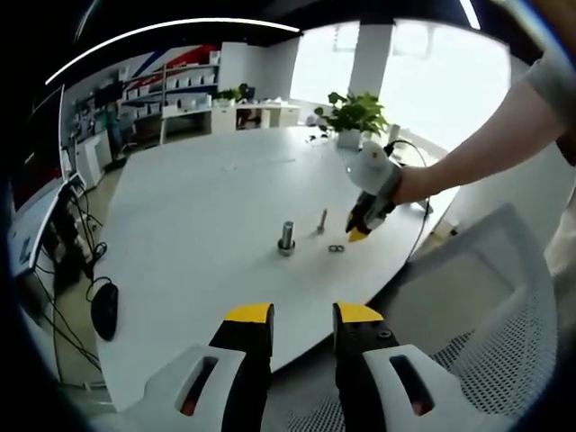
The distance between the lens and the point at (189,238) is 0.356 metres.
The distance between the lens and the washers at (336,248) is 0.391 metres.
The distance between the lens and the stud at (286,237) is 0.340 metres.
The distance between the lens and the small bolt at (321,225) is 0.416 metres.
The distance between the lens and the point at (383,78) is 2.027 metres.
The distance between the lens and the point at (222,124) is 2.614 metres.
